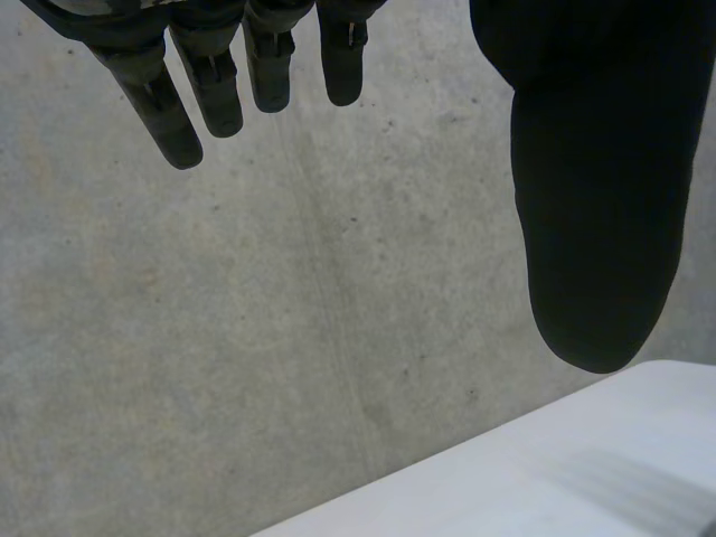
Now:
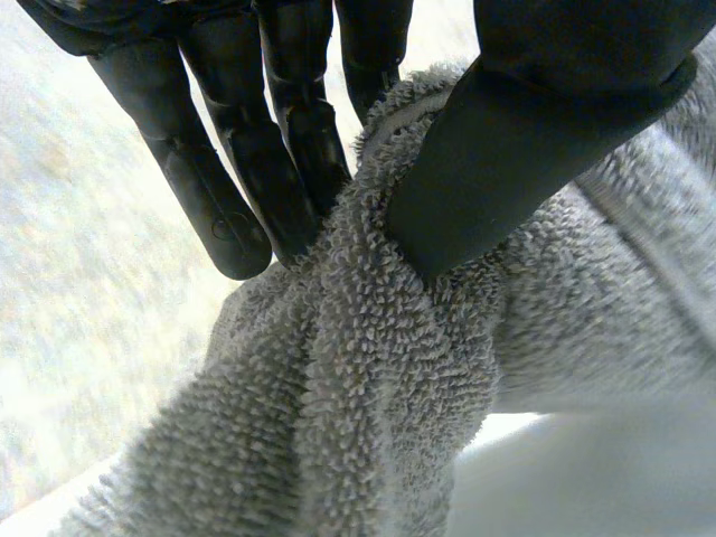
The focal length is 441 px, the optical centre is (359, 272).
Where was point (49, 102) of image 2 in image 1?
[156, 228]
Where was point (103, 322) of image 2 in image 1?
[156, 440]
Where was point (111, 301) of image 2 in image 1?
[168, 420]
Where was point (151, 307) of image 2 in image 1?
[204, 430]
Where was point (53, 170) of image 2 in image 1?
[144, 289]
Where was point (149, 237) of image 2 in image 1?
[216, 361]
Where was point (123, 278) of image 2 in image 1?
[184, 398]
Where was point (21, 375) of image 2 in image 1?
[70, 483]
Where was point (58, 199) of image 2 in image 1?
[143, 316]
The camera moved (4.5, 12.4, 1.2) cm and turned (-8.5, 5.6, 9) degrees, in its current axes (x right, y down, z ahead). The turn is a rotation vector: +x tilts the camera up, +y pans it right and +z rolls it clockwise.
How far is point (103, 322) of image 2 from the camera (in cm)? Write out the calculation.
In image 1: (156, 440)
Lens distortion: small
Without the rotation = (156, 440) rotated by (8.5, -5.6, -9) degrees = (137, 407)
Disparity in y = 407 - 322 = 85 px
Pixels from centre = 407 - 272 = 135 px
Depth = (focal length * move down - pixels from centre * move ahead) / disparity = (441 * 12.4 - 135 * 1.2) / 85 = (5468.4 - 162) / 85 = 5306.4 / 85 = 62.4 cm
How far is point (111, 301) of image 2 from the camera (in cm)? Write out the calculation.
In image 1: (168, 420)
Lens distortion: small
Without the rotation = (168, 420) rotated by (8.5, -5.6, -9) degrees = (145, 386)
Disparity in y = 386 - 301 = 85 px
Pixels from centre = 386 - 272 = 114 px
Depth = (focal length * move down - pixels from centre * move ahead) / disparity = (441 * 12.4 - 114 * 1.2) / 85 = (5468.4 - 136.8) / 85 = 5331.6 / 85 = 62.7 cm
